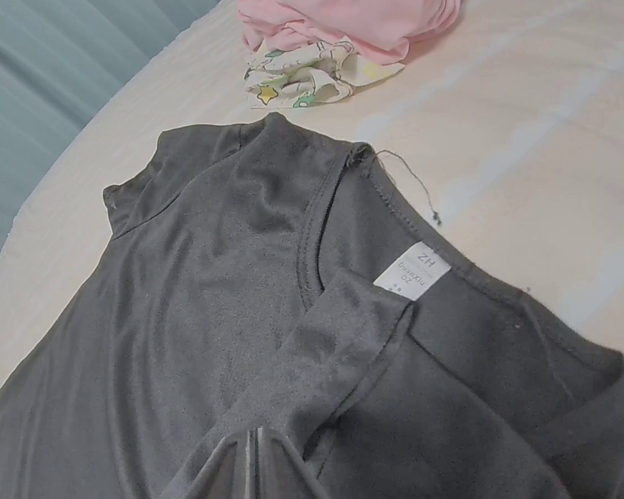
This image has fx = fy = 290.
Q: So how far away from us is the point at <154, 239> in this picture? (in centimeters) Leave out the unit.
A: 22.0
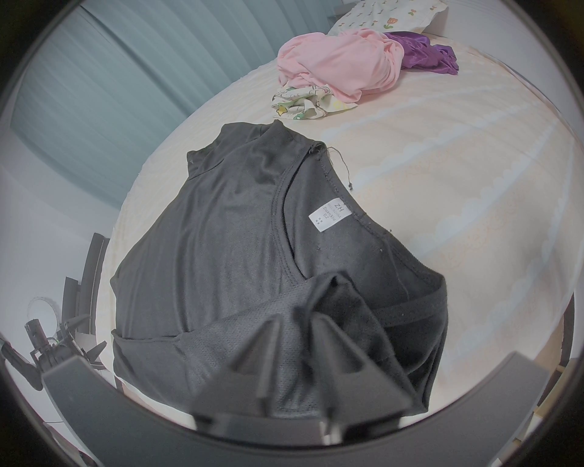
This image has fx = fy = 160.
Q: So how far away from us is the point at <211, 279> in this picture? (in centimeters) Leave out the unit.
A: 15.3
